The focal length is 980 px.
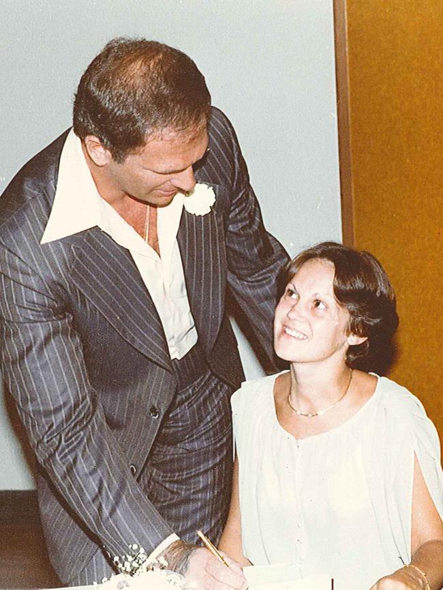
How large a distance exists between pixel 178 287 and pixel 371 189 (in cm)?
152

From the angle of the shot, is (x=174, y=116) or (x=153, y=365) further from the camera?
(x=153, y=365)

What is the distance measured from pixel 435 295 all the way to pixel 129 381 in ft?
5.70

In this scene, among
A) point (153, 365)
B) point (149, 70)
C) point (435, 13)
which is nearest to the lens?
point (149, 70)

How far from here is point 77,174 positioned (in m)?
2.36

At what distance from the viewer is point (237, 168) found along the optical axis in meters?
2.72

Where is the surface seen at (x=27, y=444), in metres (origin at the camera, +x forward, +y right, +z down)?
(4.57, -0.91, 0.70)

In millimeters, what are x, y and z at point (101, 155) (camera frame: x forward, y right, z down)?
(2268, -280, -323)

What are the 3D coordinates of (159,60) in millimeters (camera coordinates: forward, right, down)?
(2127, -134, -511)

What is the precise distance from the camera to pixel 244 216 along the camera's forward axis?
279cm

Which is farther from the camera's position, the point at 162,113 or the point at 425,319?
the point at 425,319

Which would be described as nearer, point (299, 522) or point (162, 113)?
point (162, 113)

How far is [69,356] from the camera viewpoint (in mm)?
2346

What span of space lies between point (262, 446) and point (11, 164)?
2079 mm

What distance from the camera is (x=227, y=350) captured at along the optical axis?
9.40 feet

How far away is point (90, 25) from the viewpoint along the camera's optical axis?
13.2ft

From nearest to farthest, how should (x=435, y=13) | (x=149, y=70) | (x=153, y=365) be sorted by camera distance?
(x=149, y=70), (x=153, y=365), (x=435, y=13)

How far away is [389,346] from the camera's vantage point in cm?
402

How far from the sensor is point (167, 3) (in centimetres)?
397

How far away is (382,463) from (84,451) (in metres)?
0.76

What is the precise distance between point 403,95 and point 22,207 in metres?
1.93

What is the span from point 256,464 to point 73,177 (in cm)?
96

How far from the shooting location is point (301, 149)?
4.06 m
